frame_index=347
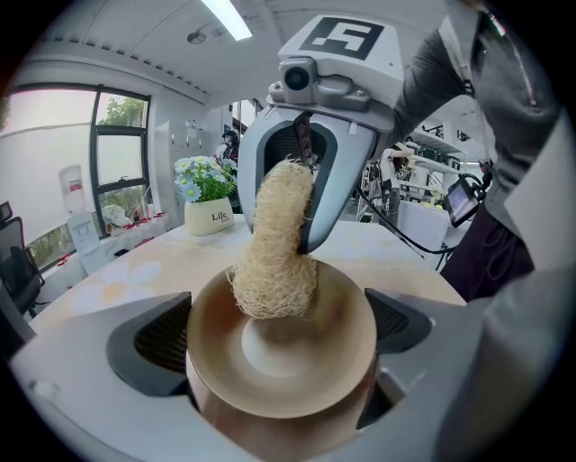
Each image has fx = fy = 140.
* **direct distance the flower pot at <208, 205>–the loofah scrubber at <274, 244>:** 10.0 inches
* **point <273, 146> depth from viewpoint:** 4.6 inches
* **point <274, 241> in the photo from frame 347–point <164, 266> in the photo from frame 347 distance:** 8.2 inches
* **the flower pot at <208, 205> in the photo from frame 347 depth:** 11.1 inches
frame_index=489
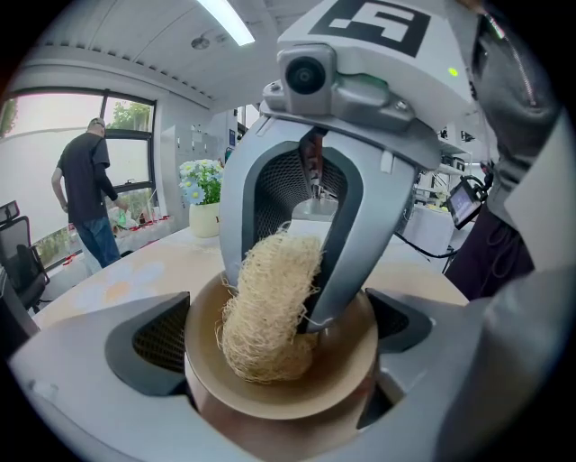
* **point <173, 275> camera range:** 6.4 inches
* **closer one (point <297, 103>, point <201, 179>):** point <297, 103>
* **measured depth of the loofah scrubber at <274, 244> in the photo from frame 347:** 3.8 inches
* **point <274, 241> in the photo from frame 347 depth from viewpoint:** 3.8 inches
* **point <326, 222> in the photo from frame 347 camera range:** 3.9 inches
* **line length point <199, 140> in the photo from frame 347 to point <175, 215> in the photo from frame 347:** 52.5 inches
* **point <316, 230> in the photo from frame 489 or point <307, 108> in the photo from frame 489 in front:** point <307, 108> in the photo from frame 489
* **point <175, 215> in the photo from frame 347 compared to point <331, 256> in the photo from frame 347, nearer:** point <331, 256> in the photo from frame 347
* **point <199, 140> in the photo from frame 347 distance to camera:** 72.6 inches
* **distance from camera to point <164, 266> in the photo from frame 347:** 6.9 inches
